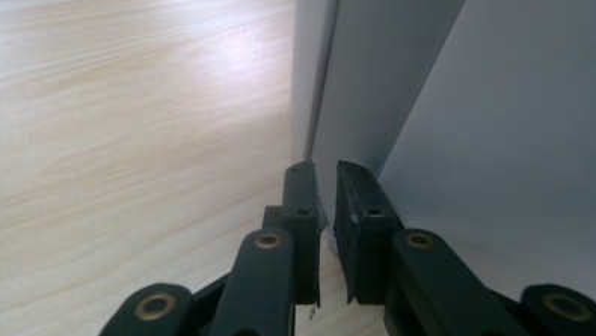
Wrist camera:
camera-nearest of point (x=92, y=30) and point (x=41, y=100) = point (x=41, y=100)
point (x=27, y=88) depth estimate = 18.8 cm
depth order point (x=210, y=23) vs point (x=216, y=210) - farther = point (x=210, y=23)
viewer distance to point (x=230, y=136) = 18.2 cm
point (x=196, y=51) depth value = 22.1 cm
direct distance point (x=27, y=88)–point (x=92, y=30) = 6.2 cm
